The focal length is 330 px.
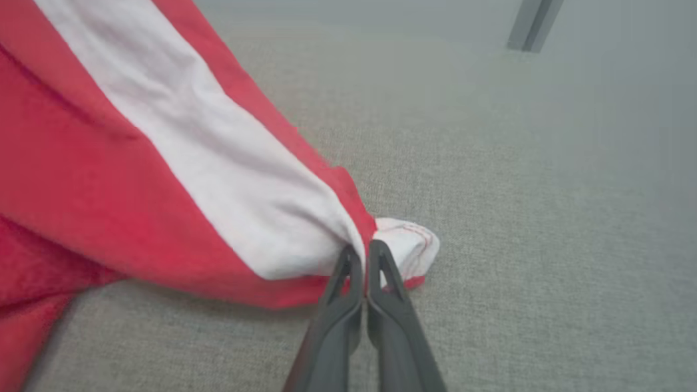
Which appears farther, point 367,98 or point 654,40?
point 654,40

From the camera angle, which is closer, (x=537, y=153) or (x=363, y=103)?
(x=537, y=153)

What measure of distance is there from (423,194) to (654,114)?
227mm

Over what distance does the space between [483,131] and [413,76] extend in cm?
8.0

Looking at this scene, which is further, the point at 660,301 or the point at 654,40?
the point at 654,40

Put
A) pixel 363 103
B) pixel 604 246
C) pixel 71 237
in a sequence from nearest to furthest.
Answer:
pixel 71 237 → pixel 604 246 → pixel 363 103

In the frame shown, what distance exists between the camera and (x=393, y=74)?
0.266 meters

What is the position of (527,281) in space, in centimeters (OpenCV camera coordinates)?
(7.9, 3.8, 14.0)

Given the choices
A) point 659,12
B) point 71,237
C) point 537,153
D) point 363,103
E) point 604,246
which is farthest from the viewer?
point 659,12

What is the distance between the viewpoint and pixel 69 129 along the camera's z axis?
0.437ft

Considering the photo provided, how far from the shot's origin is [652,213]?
17.1 cm

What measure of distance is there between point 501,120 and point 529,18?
0.466 m

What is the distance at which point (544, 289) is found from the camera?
0.451 ft

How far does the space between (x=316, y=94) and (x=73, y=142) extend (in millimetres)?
142

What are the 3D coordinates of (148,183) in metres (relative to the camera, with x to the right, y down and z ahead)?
(-0.074, -0.005, 0.125)

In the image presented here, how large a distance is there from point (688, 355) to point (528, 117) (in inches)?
6.46

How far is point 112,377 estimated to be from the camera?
11.3 centimetres

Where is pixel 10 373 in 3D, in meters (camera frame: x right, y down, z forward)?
(-0.118, 0.061, 0.108)

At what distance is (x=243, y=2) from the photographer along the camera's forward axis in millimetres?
636

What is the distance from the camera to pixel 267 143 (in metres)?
0.117

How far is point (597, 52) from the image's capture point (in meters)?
0.577

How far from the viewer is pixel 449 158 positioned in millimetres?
193

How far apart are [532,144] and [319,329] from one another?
195mm
